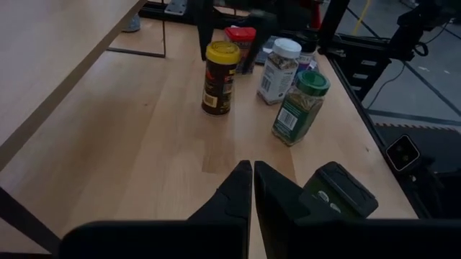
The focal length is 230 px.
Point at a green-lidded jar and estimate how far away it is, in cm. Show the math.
Location: (305, 97)
Edge pixels: (283, 141), (318, 71)
Size in the image = √((318 − 283)² + (141 − 71)²) = 78 px
Real size ≈ 11.2 cm
Depth = focal length × real size / size in the image = 230 × 11.2 / 78 = 33.0 cm
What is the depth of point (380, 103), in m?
2.05
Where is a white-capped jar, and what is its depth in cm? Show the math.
Location: (281, 65)
Edge pixels: (268, 103), (289, 39)
Size in the image = √((289 − 268)² + (103 − 39)²) = 67 px
Real size ≈ 11.2 cm
Depth = focal length × real size / size in the image = 230 × 11.2 / 67 = 38.4 cm
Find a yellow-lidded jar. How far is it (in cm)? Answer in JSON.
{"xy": [223, 51], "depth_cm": 31.5}
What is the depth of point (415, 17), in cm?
60.7
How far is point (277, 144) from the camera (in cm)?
35.9
